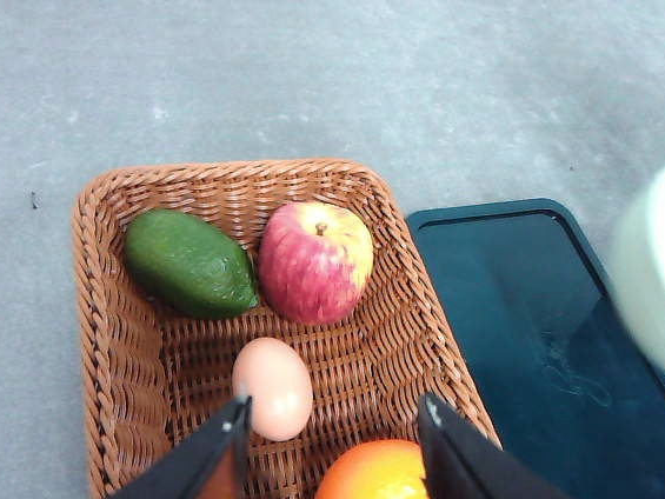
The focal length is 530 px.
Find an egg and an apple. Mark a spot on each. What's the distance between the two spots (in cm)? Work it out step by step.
Egg: at (272, 388), depth ≈ 28.6 cm
Apple: at (317, 260), depth ≈ 30.0 cm
Offset across the image ≈ 7.3 cm
Depth offset = 30.0 - 28.6 = 1.4 cm
Distance = √(offset across the image² + depth offset²) = √(7.3² + 1.4²) = 7.4 cm
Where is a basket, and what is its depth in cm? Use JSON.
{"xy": [126, 388], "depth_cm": 27.4}
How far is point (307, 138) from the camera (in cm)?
46.5
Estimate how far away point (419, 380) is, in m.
0.317
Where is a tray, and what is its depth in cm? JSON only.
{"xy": [537, 352], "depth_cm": 39.3}
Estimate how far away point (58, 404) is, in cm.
30.8
